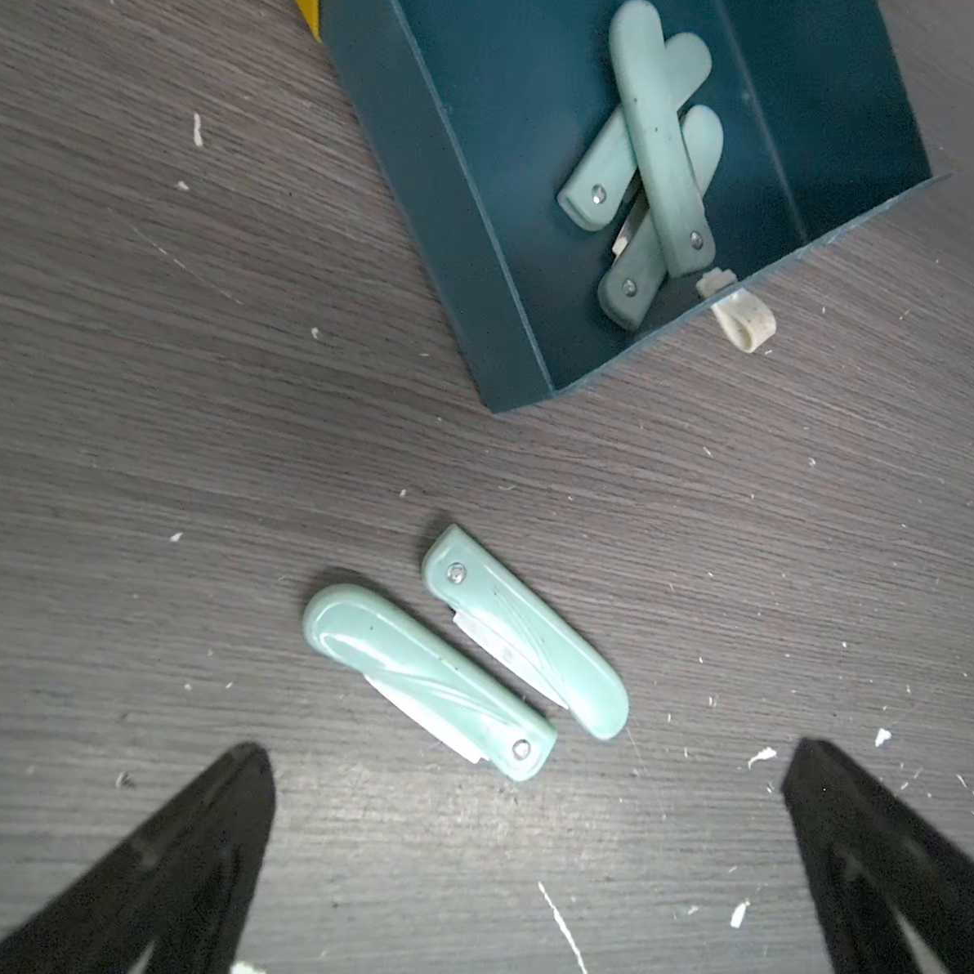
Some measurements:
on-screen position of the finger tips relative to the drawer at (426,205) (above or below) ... below
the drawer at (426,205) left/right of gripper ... left
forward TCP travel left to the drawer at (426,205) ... 12.2 centimetres
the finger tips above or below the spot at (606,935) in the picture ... above
